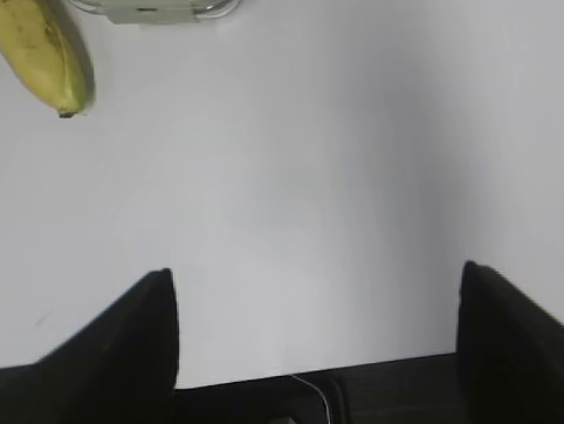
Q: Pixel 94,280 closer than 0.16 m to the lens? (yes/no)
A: No
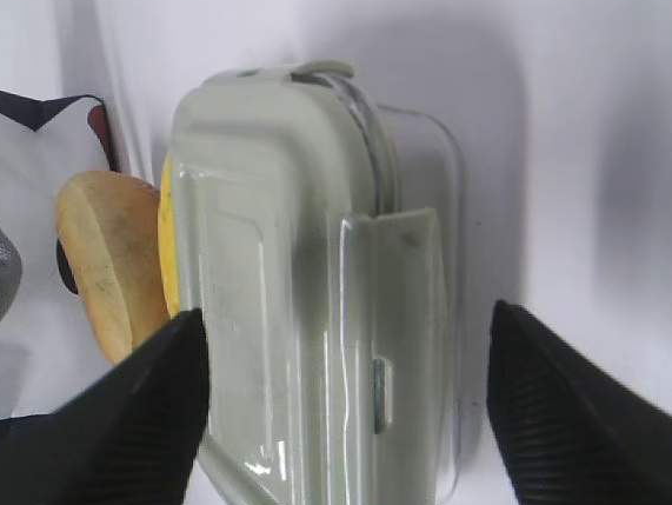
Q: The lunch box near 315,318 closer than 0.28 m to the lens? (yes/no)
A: Yes
